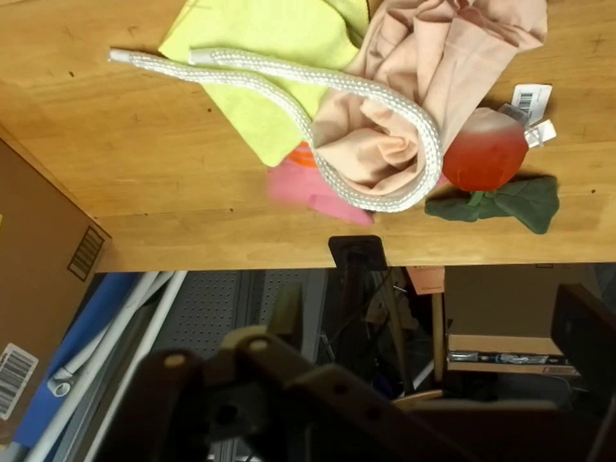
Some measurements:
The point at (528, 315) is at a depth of 1.01 m.
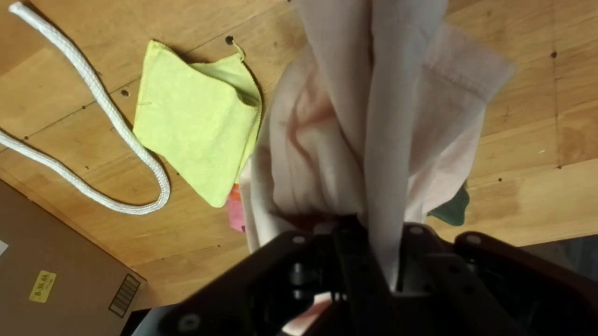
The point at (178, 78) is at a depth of 0.37 m.
